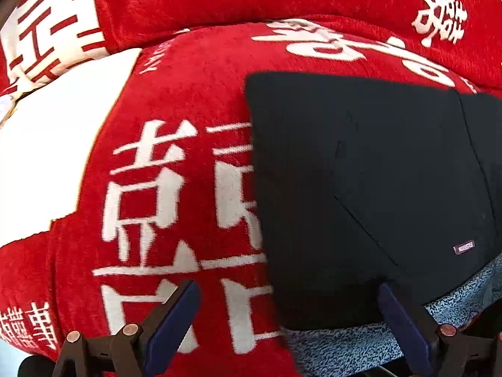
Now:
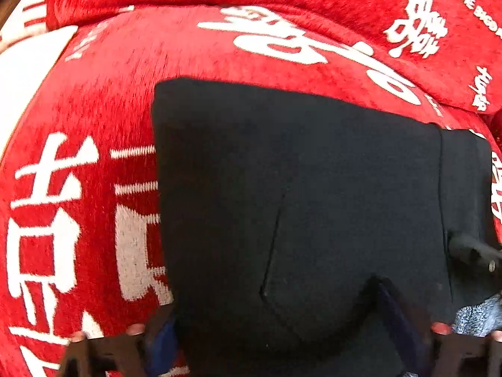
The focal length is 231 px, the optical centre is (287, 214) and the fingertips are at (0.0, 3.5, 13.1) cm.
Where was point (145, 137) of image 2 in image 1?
[233, 117]
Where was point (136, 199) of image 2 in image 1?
[231, 157]
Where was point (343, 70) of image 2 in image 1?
[381, 62]
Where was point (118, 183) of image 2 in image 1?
[215, 147]
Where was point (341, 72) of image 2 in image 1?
[379, 64]
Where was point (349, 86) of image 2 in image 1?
[388, 75]
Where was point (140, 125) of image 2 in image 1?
[227, 110]
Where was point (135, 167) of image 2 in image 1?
[228, 137]
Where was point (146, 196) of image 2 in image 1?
[240, 155]
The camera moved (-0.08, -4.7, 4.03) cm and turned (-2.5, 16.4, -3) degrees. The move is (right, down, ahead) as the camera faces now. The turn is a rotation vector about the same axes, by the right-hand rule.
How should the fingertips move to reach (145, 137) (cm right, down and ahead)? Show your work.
Same point in image 1: (233, 117)
Lens distortion: noticeable, but triangulation still works here
Corrected for the turn = (233, 117) rotated by (2.5, -16.4, 3) degrees = (160, 88)
Disparity in y = 88 - 137 = -49 px
Pixels from centre = 88 - 214 = -126 px
Depth = (focal length × move down - pixels from centre × move ahead) / disparity = (231 × (-4.7) - (-126) × 4.03) / (-49) = (-1085.7 - (-507.78)) / (-49) = -577.92 / (-49) = 11.8 cm
Right of the camera ≈ -8.9 cm
Down from the camera ≈ -4.9 cm
Offset = (right, down, depth) - fingertips = (-8.9, -4.9, 11.8) - (0.0, 3.5, 13.1) = (-8.9, -8.4, -1.3) cm
Between the fingers? no
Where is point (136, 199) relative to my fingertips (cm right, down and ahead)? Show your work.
Same point in image 1: (231, 157)
Lens distortion: noticeable, but triangulation still works here
Corrected for the turn = (231, 157) rotated by (2.5, -16.4, 3) degrees = (156, 133)
Disparity in y = 133 - 199 = -66 px
Pixels from centre = 133 - 214 = -81 px
Depth = (focal length × move down - pixels from centre × move ahead) / disparity = (231 × (-4.7) - (-81) × 4.03) / (-66) = (-1085.7 - (-326.43)) / (-66) = -759.27 / (-66) = 11.5 cm
Right of the camera ≈ -8.9 cm
Down from the camera ≈ -0.9 cm
Offset = (right, down, depth) - fingertips = (-8.9, -0.9, 11.5) - (0.0, 3.5, 13.1) = (-8.9, -4.4, -1.6) cm
Between the fingers? no
